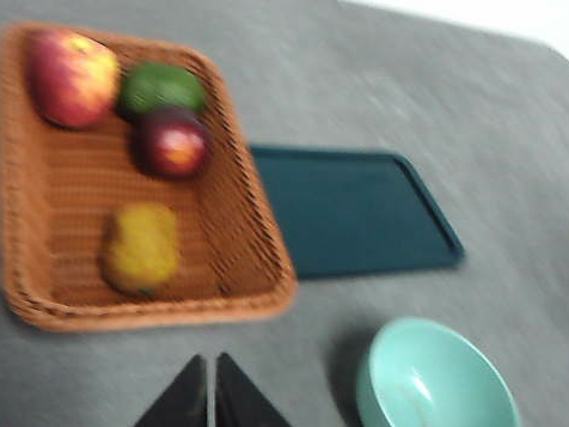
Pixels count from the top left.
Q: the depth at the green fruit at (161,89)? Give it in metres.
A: The camera is 0.473 m from the green fruit at (161,89).
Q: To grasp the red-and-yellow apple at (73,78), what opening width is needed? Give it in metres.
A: Close to 0.072 m.
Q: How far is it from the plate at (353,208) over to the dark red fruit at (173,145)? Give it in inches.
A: Just about 8.6 in.
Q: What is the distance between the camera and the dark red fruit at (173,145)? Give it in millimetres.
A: The depth is 439 mm.
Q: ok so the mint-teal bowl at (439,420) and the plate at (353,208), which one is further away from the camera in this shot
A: The plate is farther.
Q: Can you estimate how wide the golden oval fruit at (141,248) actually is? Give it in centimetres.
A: roughly 5.1 cm
